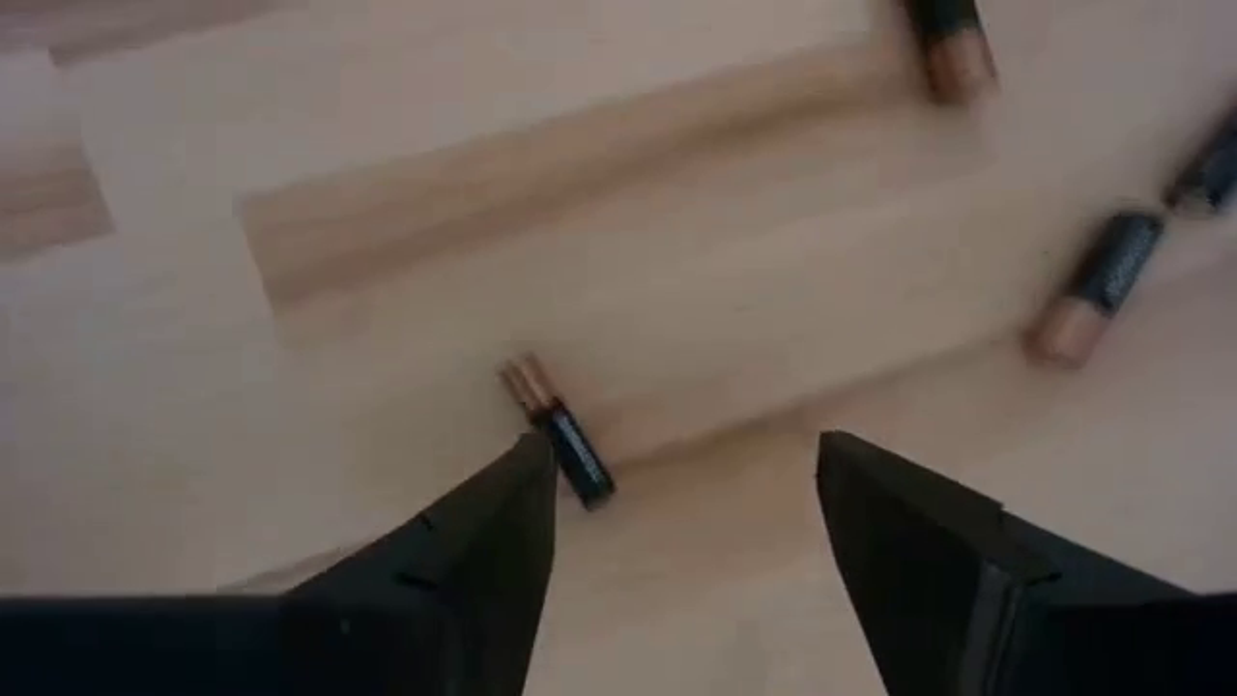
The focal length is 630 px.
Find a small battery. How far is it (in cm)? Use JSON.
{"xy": [1067, 335], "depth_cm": 17.8}
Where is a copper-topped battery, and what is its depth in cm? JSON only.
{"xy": [959, 66], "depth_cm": 17.0}
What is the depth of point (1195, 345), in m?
0.19
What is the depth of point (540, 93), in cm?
16.3
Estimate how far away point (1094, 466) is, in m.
0.19
